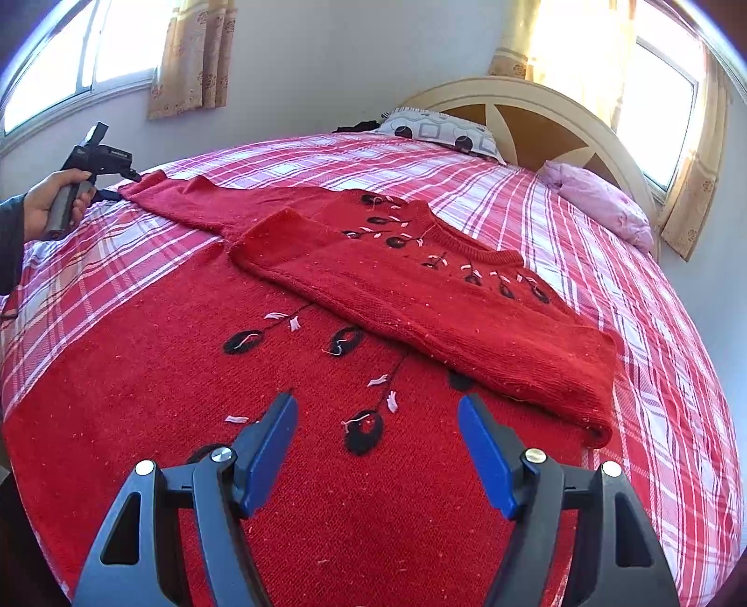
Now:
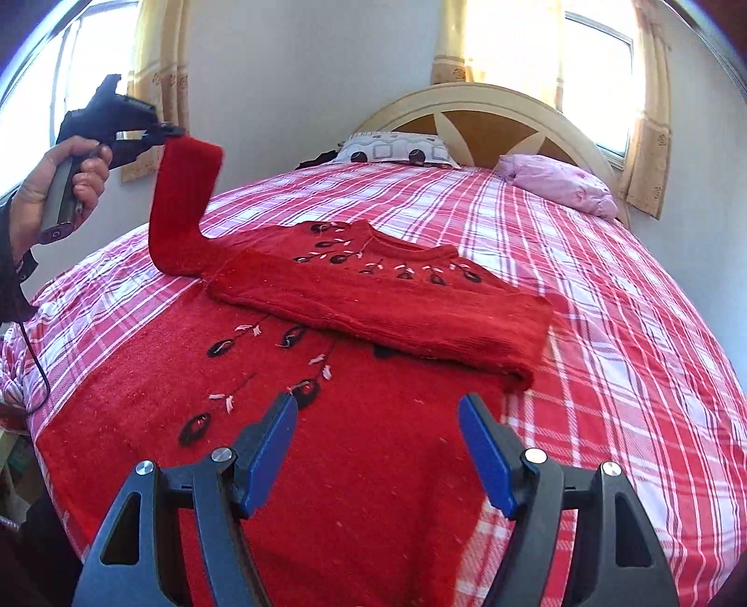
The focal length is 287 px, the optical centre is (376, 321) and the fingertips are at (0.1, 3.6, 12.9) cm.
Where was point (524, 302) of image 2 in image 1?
[594, 339]
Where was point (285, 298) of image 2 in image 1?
[333, 283]
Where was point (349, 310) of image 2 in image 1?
[419, 316]
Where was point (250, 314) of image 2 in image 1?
[285, 297]
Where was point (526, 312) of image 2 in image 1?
[598, 351]
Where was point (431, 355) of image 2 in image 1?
[518, 396]
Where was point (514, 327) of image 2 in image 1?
[593, 371]
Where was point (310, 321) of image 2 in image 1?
[371, 323]
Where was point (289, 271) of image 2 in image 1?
[338, 247]
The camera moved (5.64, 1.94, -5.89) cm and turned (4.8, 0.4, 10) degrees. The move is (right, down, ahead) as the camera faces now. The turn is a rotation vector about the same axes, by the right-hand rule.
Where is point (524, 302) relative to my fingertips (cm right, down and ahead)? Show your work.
In image 1: (594, 339)
Lens distortion: too large to triangulate
Depth ≈ 28.6 cm
Right of the camera ≈ 16.2 cm
Down from the camera ≈ -2.1 cm
From the fingertips = (right, down, depth) − fingertips = (16.2, -2.1, 28.6) − (0.1, 3.6, 12.9) = (16.1, -5.7, 15.7) cm
Between the fingers? no
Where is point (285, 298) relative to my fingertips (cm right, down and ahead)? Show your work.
In image 1: (333, 283)
Lens distortion: too large to triangulate
Depth ≈ 28.1 cm
Right of the camera ≈ -9.3 cm
Down from the camera ≈ -2.4 cm
From the fingertips = (right, down, depth) − fingertips = (-9.3, -2.4, 28.1) − (0.1, 3.6, 12.9) = (-9.4, -6.0, 15.2) cm
Between the fingers? no
